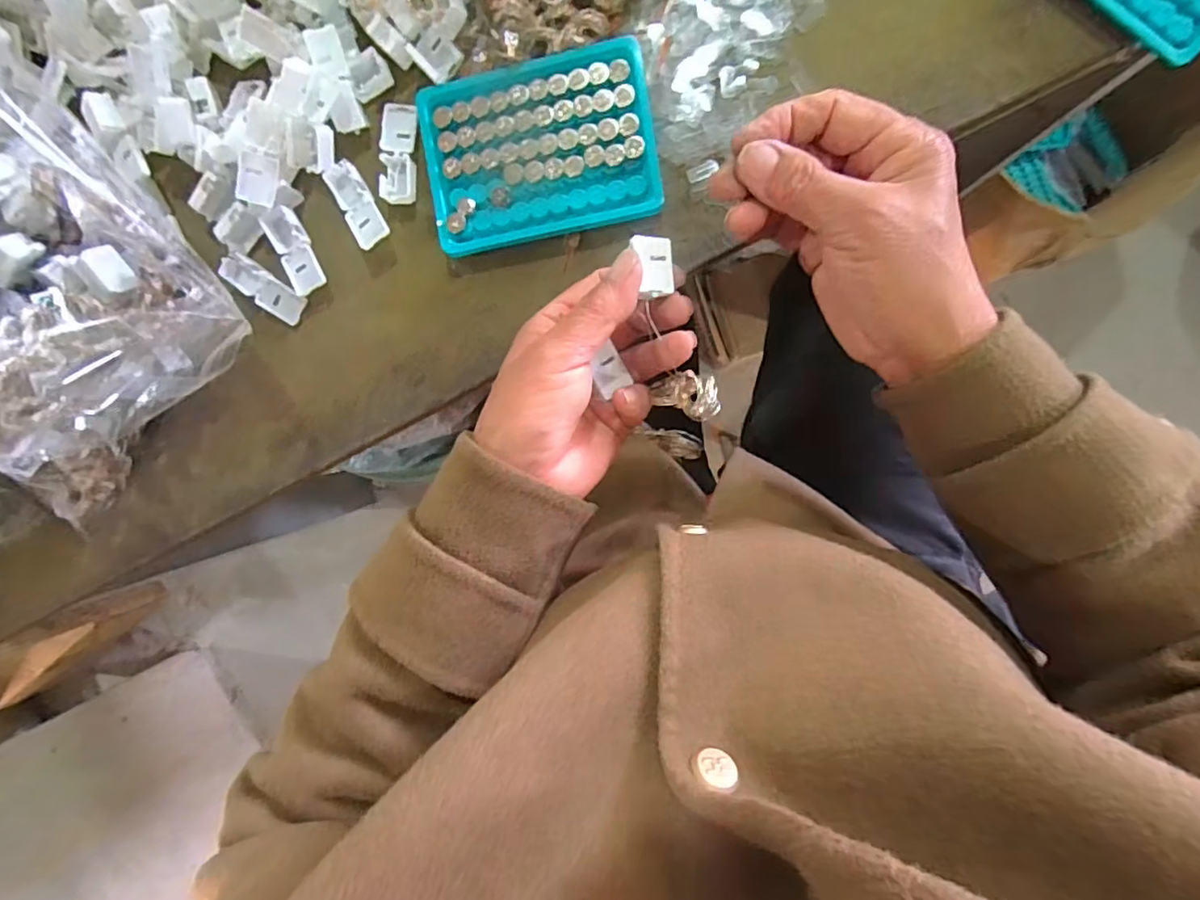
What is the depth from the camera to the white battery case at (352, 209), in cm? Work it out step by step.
Opposite edges: (335, 163), (377, 244)
Real size across the line of sight ≈ 5.4 cm
Apparent size = √((377 - 335)² + (244 - 163)²) = 91 px
Focal length ≈ 560 px
Depth = focal length × real size / apparent size = 560 × 5.4 / 91 = 33.2 cm
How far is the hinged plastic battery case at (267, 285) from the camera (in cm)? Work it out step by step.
Opposite edges: (221, 259), (301, 316)
Real size across the line of sight ≈ 6.1 cm
Apparent size = √((301 - 221)² + (316 - 259)²) = 98 px
Depth = focal length × real size / apparent size = 560 × 6.1 / 98 = 34.9 cm
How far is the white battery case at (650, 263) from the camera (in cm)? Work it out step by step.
Opposite edges: (647, 235), (654, 298)
Real size across the line of sight ≈ 2.9 cm
Apparent size = √((654 - 647)² + (298 - 235)²) = 63 px
Depth = focal length × real size / apparent size = 560 × 2.9 / 63 = 25.8 cm
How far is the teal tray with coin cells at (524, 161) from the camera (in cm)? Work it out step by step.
Opposite edges: (426, 172), (652, 123)
Real size across the line of sight ≈ 13.1 cm
Apparent size = √((652 - 426)² + (172 - 123)²) = 231 px
Depth = focal length × real size / apparent size = 560 × 13.1 / 231 = 31.8 cm
